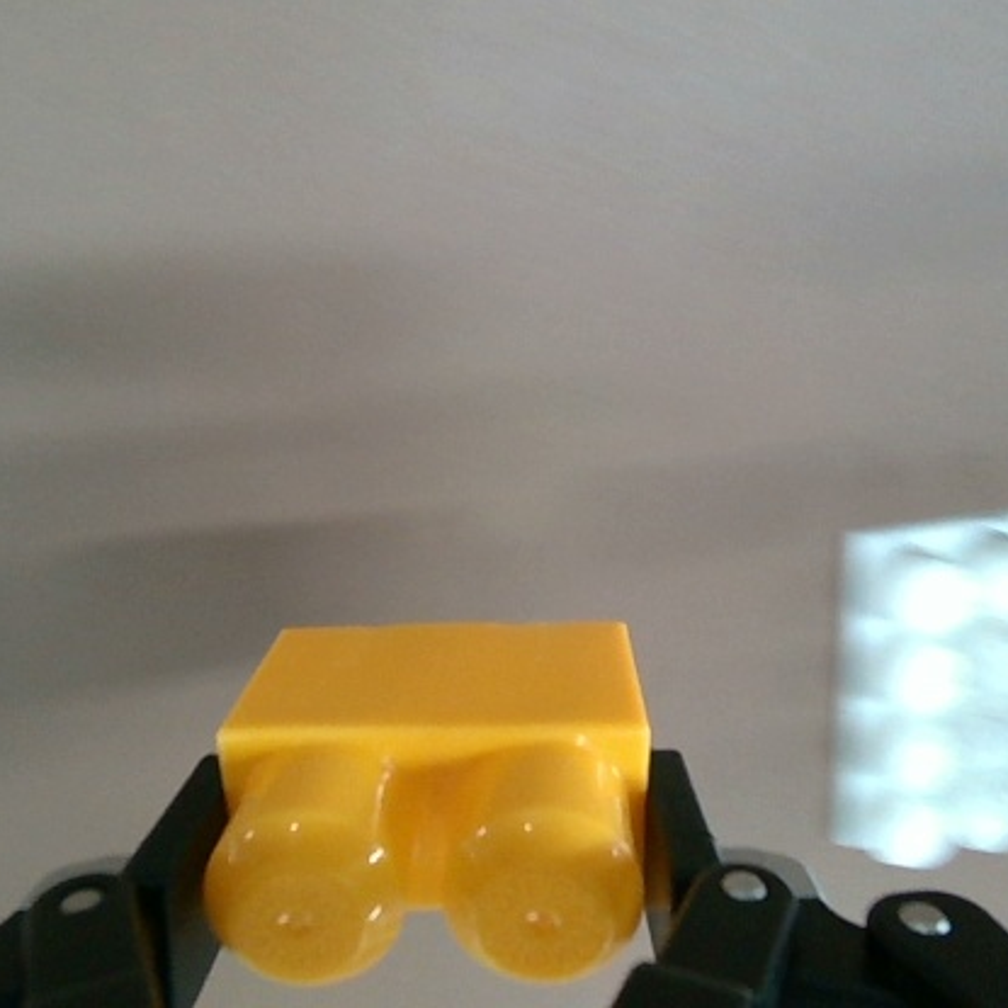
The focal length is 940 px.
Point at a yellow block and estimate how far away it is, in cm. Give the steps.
Location: (455, 766)
Edge pixels: (230, 805), (643, 797)
Apparent size = √((643 − 230)² + (805 − 797)²) = 413 px
Real size ≈ 5.9 cm
Distance from the camera = focal length × real size / apparent size = 940 × 5.9 / 413 = 13.4 cm
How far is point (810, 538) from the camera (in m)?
0.317
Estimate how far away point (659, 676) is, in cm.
32.3
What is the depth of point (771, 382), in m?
0.299
